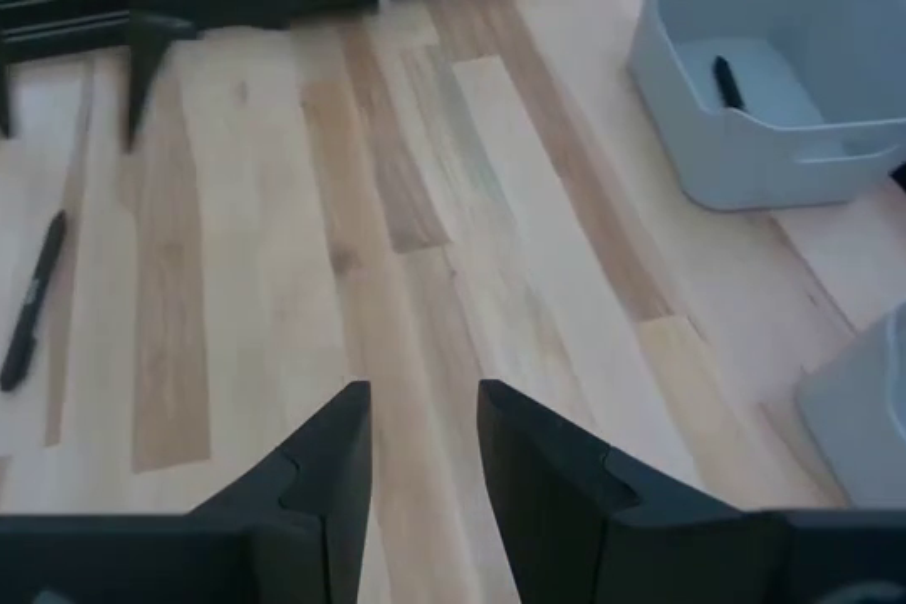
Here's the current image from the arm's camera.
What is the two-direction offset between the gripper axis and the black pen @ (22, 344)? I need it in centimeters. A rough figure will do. 24cm to the left, then 9cm down.
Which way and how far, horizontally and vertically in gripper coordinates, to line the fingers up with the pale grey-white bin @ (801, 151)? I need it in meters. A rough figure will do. 0.24m to the right, then 0.03m up.
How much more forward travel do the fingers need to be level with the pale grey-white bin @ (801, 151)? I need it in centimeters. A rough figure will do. 23cm.
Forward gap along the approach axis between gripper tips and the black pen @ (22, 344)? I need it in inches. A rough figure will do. 9in.
